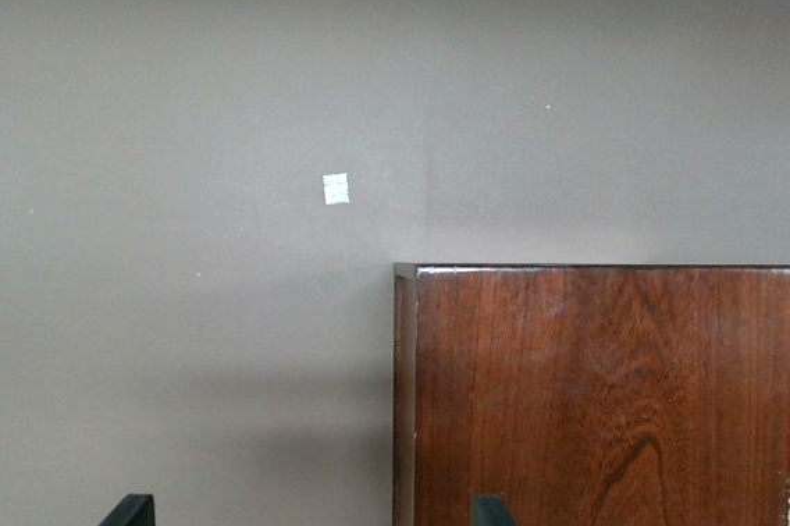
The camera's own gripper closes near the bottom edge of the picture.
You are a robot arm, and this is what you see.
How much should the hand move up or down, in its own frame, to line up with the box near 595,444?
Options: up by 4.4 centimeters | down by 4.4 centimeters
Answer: down by 4.4 centimeters
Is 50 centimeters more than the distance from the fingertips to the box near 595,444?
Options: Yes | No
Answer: Yes
